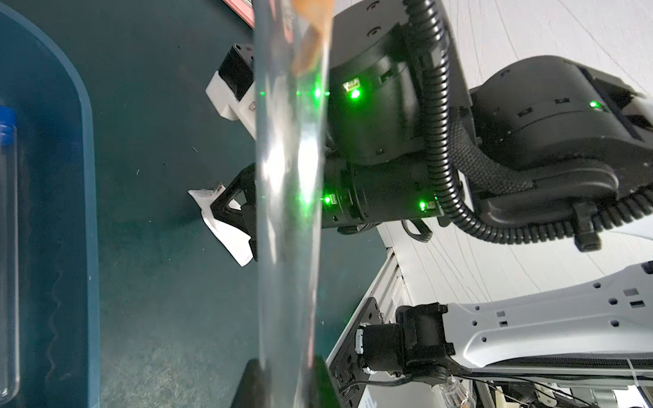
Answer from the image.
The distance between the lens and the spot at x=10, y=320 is 5.6 in.
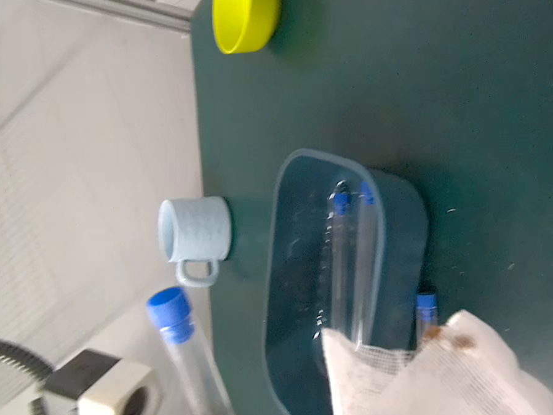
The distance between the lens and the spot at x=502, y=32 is 10.7 in.
